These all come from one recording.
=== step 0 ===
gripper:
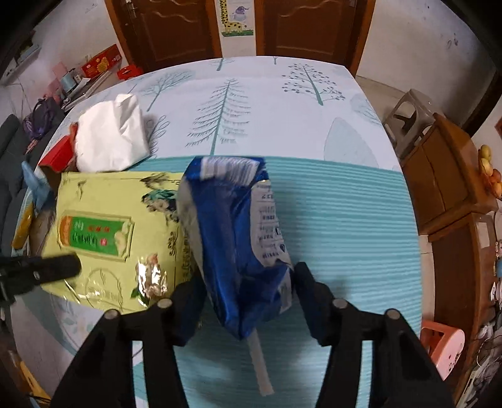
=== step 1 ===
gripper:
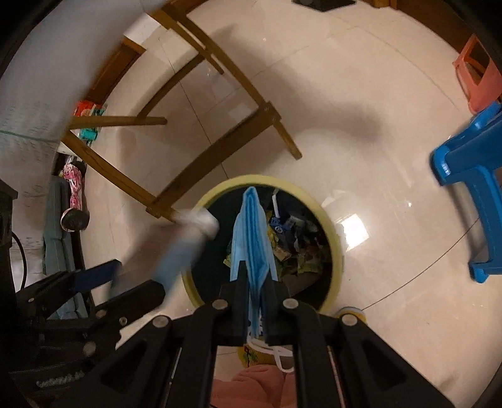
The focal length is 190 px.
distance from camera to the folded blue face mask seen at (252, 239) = 4.6 inches
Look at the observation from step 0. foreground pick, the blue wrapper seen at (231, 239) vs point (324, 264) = the blue wrapper seen at (231, 239)
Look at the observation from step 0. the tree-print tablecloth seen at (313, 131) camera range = 6.8 inches
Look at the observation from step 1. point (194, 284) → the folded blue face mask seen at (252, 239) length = 8.7 inches
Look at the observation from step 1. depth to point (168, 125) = 28.2 inches
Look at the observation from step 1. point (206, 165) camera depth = 16.2 inches
